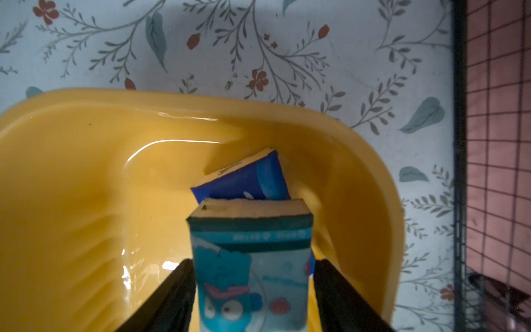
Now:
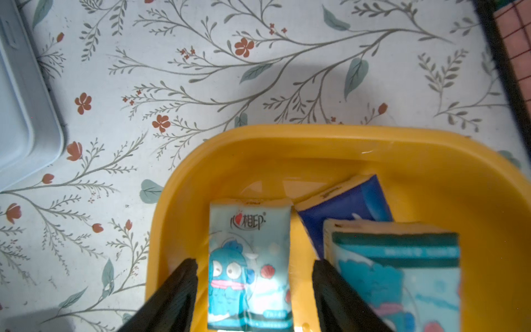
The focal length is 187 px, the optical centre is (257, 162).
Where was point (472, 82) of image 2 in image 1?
[423, 14]
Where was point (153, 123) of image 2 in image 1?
[35, 9]
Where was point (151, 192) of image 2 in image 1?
hidden
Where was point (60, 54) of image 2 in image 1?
out of view
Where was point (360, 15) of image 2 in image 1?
out of view
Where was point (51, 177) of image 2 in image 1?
out of view
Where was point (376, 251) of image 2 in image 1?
moved
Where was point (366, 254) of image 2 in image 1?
moved
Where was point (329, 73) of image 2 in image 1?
out of view
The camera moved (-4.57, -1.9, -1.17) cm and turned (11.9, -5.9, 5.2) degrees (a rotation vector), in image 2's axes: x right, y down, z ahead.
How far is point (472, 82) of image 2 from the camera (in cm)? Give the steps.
Match in image 1: (423, 14)
Lens distortion: small, but non-square pixels can throw off triangulation
Depth by eye ~ 13.8 cm
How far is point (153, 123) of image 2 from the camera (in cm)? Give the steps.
Match in image 1: (35, 9)
Lens distortion: small, but non-square pixels can throw off triangulation
Depth by eye ~ 15.7 cm
